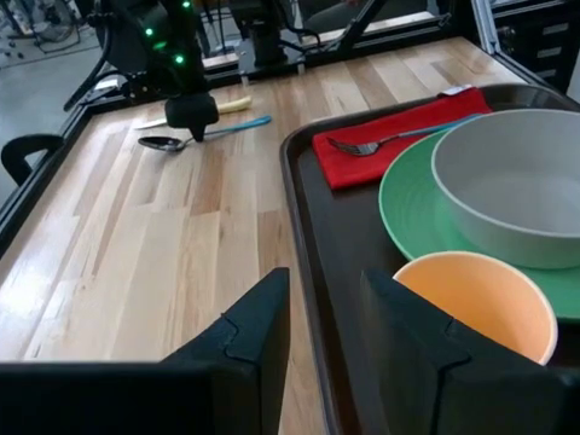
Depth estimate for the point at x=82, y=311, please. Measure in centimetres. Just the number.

39.1

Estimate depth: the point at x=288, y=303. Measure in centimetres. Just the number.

9.0

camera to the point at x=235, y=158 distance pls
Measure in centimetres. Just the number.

55.3

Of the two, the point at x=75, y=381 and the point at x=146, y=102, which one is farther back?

point at x=146, y=102

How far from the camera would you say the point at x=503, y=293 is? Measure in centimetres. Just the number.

23.3

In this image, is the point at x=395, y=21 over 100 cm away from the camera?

Nope

